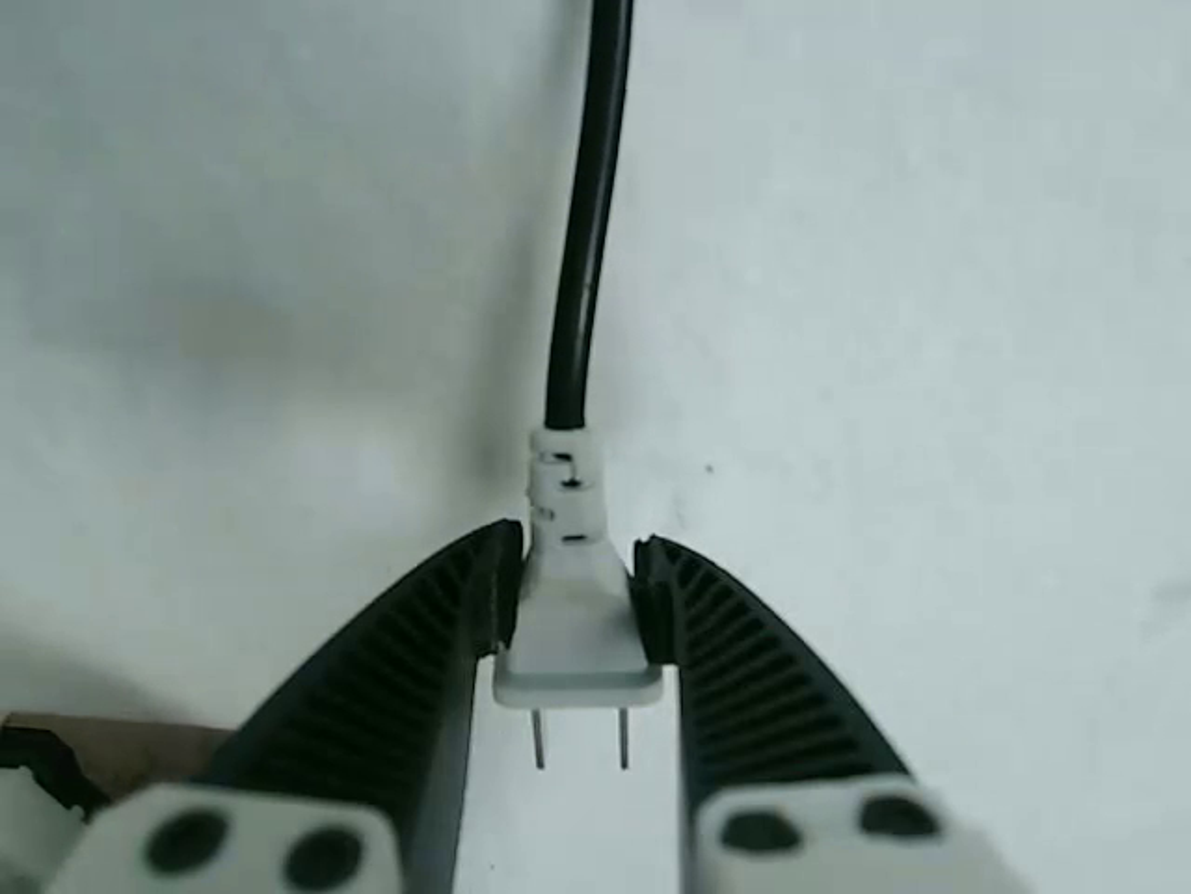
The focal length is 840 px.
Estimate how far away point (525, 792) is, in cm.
18.6
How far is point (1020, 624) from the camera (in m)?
0.158
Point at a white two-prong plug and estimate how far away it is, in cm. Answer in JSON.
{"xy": [577, 652], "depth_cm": 12.1}
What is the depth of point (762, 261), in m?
0.127
